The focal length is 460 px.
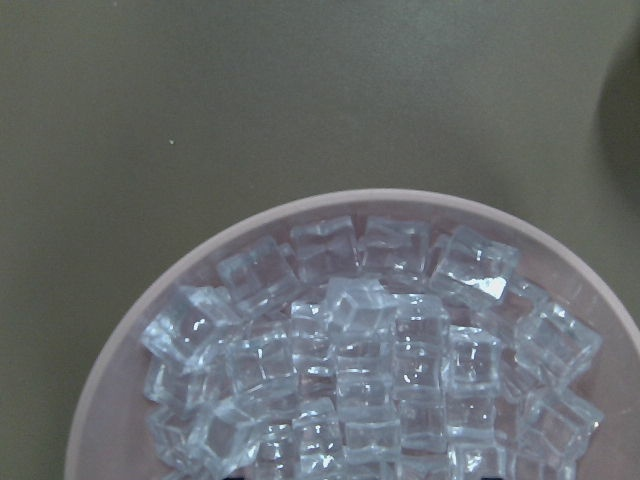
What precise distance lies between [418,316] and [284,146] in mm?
106

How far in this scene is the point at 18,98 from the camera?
221mm

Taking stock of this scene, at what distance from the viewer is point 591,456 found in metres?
0.18

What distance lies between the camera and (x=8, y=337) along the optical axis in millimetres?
234

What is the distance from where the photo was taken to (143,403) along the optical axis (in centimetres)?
17.8

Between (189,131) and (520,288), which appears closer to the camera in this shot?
(520,288)

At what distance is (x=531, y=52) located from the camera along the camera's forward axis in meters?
0.23

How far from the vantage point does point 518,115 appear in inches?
9.32

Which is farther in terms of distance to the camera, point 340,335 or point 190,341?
point 340,335

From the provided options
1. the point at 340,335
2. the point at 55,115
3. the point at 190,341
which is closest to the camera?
the point at 190,341

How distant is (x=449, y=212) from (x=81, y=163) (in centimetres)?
17.9

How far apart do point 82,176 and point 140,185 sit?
0.03 meters

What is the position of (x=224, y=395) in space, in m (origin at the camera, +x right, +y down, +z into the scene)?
(-0.038, 0.062, 0.183)

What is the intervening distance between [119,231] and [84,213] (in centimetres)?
1.9

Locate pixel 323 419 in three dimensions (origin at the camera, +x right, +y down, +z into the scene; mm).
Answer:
(1, 79, 203)

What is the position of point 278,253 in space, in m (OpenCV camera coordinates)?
(-0.016, 0.006, 0.177)

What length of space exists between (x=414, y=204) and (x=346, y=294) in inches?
2.29

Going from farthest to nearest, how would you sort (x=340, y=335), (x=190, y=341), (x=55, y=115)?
(x=55, y=115) > (x=340, y=335) > (x=190, y=341)

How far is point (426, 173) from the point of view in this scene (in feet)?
0.78

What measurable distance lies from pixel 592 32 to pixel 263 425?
0.810 ft

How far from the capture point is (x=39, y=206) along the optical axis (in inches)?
8.95

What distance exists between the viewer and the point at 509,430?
0.20 meters

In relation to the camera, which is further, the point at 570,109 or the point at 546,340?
the point at 570,109
